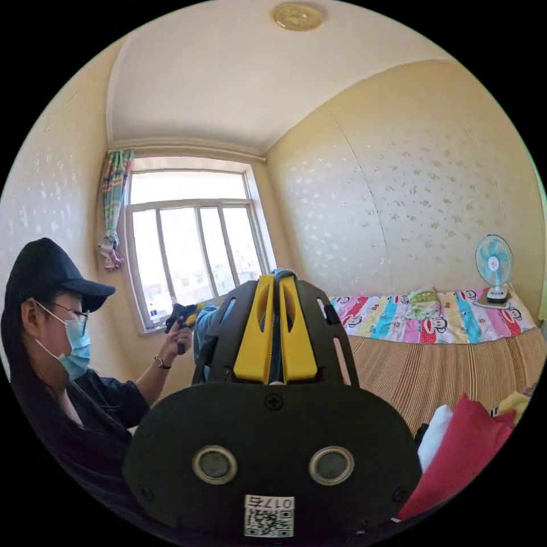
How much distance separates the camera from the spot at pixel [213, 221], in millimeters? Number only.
1914

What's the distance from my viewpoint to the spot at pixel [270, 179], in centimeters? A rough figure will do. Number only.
222

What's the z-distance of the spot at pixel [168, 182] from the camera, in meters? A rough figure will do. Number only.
1.59

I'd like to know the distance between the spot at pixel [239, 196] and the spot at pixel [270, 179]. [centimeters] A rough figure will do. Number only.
57

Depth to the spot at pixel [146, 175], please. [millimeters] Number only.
1403

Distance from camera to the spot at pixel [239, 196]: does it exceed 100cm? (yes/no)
Yes

